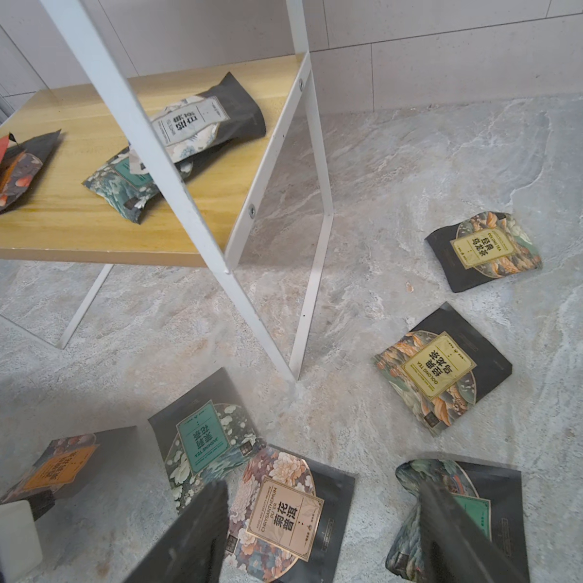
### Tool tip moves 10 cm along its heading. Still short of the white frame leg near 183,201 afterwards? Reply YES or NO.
NO.

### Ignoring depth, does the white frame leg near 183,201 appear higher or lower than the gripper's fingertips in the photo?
Higher.

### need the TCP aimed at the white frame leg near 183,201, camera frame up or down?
Up.

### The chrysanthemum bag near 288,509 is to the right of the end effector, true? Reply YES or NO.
NO.

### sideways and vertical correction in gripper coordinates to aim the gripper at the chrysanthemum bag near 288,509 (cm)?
Left by 2.6 cm, down by 14.9 cm.

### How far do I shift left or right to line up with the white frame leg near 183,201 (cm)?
Left by 5.8 cm.

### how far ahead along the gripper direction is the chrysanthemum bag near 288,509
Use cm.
9.6 cm.

